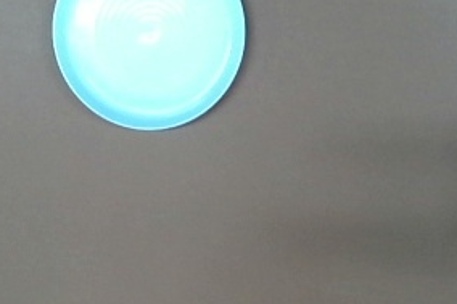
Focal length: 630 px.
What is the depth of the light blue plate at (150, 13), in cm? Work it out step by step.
True span ~ 18.2 cm
Edges: (53, 31), (243, 31)
Span in the image = 243 - 53 = 190 px
Depth = focal length * true span / span in the image = 630 * 18.2 / 190 = 60.3 cm
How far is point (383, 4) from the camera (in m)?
0.590
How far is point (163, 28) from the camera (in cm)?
59.9
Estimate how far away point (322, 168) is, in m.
0.624
